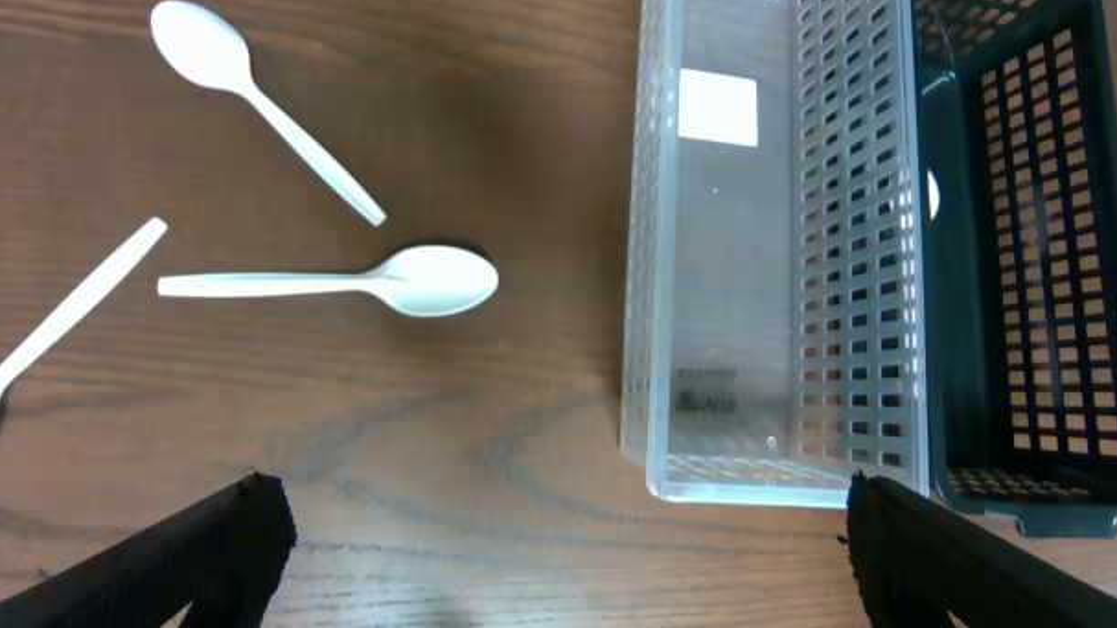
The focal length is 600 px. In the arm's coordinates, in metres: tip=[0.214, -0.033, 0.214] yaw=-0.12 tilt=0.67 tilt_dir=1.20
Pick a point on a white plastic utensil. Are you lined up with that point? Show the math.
White plastic utensil: pixel (433, 280)
Spot straight below the gripper: (473, 442)
Gap right in the picture ≈ -0.024 m
Gap up in the picture ≈ 0.083 m
Picture right, in the arm's axes = (cos(yaw), sin(yaw)) = (cos(-0.12), sin(-0.12)) = (0.993, -0.120)
Picture up, in the arm's axes = (-sin(yaw), cos(yaw)) = (0.120, 0.993)
Move = gap right × picture right + gap up × picture up = -0.024 × (0.993, -0.120) + 0.083 × (0.120, 0.993) = (-0.014, 0.085) m
Goal = tip + move = (0.214, -0.033) + (-0.014, 0.085) = (0.200, 0.052) m
Length of the move = √((-0.014)² + 0.085²) = 0.086 m
Lined up (within 0.02 m)? 0.086 ≥ 0.02, so no
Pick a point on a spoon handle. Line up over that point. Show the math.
Spoon handle: pixel (313, 155)
Spot straight below the gripper: (473, 442)
Gap right in the picture ≈ -0.090 m
Gap up in the picture ≈ 0.148 m
Picture right, in the arm's axes = (cos(yaw), sin(yaw)) = (cos(-0.12), sin(-0.12)) = (0.993, -0.120)
Picture up, in the arm's axes = (-sin(yaw), cos(yaw)) = (0.120, 0.993)
Move = gap right × picture right + gap up × picture up = -0.090 × (0.993, -0.120) + 0.148 × (0.120, 0.993) = (-0.072, 0.158) m
Goal = tip + move = (0.214, -0.033) + (-0.072, 0.158) = (0.142, 0.125) m
Length of the move = √((-0.072)² + 0.158²) = 0.174 m
Lined up before the move (within 0.02 m)? 0.174 ≥ 0.02, so no
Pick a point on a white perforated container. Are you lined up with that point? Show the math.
White perforated container: pixel (775, 363)
Spot straight below the gripper: (473, 442)
Gap right in the picture ≈ 0.174 m
Gap up in the picture ≈ 0.045 m
Picture right, in the arm's axes = (cos(yaw), sin(yaw)) = (cos(-0.12), sin(-0.12)) = (0.993, -0.120)
Picture up, in the arm's axes = (-sin(yaw), cos(yaw)) = (0.120, 0.993)
Move = gap right × picture right + gap up × picture up = 0.174 × (0.993, -0.120) + 0.045 × (0.120, 0.993) = (0.178, 0.024) m
Goal = tip + move = (0.214, -0.033) + (0.178, 0.024) = (0.392, -0.009) m
Length of the move = √(0.178² + 0.024²) = 0.180 m
Lined up (within 0.02 m)? 0.180 ≥ 0.02, so no
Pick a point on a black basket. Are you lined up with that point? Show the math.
Black basket: pixel (1033, 312)
Spot straight below the gripper: (473, 442)
Gap right in the picture ≈ 0.320 m
Gap up in the picture ≈ 0.077 m
Picture right, in the arm's axes = (cos(yaw), sin(yaw)) = (cos(-0.12), sin(-0.12)) = (0.993, -0.120)
Picture up, in the arm's axes = (-sin(yaw), cos(yaw)) = (0.120, 0.993)
Move = gap right × picture right + gap up × picture up = 0.320 × (0.993, -0.120) + 0.077 × (0.120, 0.993) = (0.327, 0.038) m
Goal = tip + move = (0.214, -0.033) + (0.327, 0.038) = (0.541, 0.005) m
Length of the move = √(0.327² + 0.038²) = 0.329 m
Lined up (within 0.02 m)? 0.329 ≥ 0.02, so no
